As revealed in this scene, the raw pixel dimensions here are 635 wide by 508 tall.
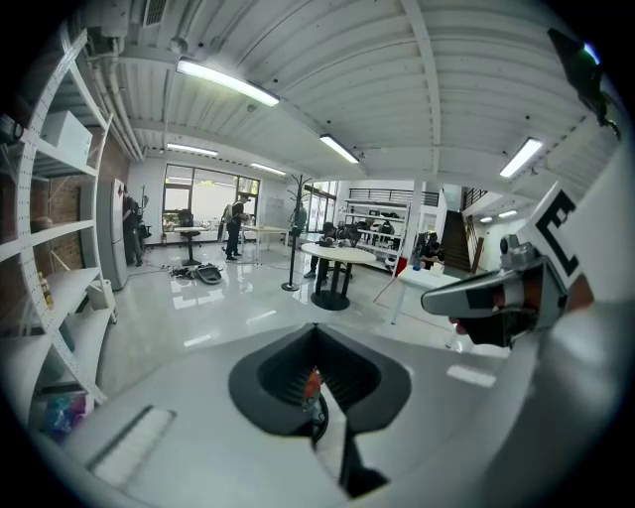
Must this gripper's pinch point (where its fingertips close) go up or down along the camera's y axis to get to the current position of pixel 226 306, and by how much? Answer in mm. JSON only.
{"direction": "down", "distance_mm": 537}

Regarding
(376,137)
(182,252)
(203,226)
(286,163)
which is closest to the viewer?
(376,137)

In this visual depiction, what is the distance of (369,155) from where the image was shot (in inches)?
118.49

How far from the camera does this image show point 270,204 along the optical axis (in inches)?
216.13

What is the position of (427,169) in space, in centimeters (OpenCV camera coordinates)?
(273.6, -211.7, 287.3)

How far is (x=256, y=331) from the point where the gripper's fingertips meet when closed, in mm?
1436

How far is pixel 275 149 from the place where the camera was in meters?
3.165

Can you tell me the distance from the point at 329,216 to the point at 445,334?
5.435 meters

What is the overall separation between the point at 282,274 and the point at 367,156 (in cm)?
329.8

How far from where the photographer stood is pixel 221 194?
4470mm

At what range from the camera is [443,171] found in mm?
2689

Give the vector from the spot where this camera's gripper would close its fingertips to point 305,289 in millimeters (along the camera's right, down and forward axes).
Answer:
(-171, 476, 2173)

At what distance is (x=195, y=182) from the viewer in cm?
373.0

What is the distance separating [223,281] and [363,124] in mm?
3371

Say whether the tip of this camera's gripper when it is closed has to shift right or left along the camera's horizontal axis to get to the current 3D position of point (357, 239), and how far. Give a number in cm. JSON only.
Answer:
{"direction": "right", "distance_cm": 84.0}

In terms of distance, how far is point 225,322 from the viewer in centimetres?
127.6

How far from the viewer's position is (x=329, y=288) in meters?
2.419

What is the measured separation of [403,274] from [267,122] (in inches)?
123.37

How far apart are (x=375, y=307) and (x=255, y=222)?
16.921 ft

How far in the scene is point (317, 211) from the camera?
5.887 metres

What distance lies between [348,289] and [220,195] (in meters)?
5.042

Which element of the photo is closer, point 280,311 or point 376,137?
point 280,311

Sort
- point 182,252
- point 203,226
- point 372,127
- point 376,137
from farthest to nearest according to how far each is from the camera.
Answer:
point 203,226
point 182,252
point 376,137
point 372,127

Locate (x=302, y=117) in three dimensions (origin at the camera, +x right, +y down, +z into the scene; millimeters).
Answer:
(-205, -2108, 1805)

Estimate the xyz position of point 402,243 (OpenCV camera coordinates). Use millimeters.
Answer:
(2173, -292, 3441)

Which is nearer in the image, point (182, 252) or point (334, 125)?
point (334, 125)

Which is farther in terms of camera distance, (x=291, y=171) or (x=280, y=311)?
(x=291, y=171)
